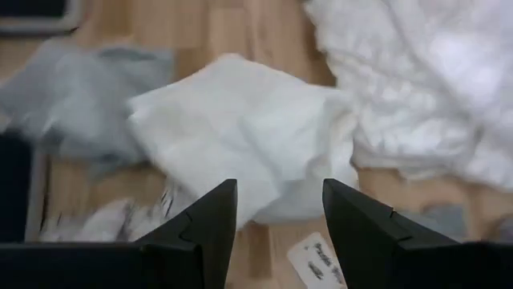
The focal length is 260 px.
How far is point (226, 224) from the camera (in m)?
0.084
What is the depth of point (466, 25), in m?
0.186
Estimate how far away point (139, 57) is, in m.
0.247
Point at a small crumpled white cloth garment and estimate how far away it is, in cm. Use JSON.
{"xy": [241, 140], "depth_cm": 22.3}
